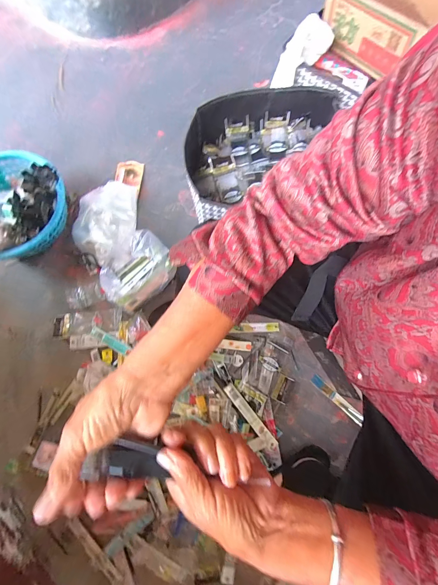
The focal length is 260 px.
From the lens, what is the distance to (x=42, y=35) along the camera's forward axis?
102.2 cm

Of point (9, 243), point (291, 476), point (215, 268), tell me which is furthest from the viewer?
point (9, 243)

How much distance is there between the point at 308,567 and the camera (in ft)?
0.656

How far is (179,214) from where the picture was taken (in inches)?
32.47

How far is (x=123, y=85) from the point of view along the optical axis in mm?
962

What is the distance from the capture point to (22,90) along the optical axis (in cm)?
96.3

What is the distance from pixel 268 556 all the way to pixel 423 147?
29.3cm

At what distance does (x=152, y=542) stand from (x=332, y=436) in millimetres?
499

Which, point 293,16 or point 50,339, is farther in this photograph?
point 293,16

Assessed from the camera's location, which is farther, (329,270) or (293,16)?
(293,16)

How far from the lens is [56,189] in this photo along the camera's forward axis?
0.745 m

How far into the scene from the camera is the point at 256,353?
69.2cm

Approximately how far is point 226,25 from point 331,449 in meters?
1.490

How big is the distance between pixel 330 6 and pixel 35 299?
1180 millimetres

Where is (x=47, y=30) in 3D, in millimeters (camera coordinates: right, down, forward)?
(-693, -1059, 1057)

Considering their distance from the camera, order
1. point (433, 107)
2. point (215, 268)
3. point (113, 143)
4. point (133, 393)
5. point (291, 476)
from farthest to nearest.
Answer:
point (113, 143)
point (291, 476)
point (215, 268)
point (133, 393)
point (433, 107)

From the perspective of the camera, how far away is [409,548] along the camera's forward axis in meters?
0.197

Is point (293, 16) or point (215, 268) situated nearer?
point (215, 268)

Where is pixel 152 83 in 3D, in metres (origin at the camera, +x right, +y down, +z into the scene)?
(-0.244, -0.762, 0.954)

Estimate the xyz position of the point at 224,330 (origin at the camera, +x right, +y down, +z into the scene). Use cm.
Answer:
(0.5, 3.5, 23.7)

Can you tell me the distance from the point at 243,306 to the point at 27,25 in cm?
157.8

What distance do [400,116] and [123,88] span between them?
3.720 ft

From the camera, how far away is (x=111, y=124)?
3.049 feet
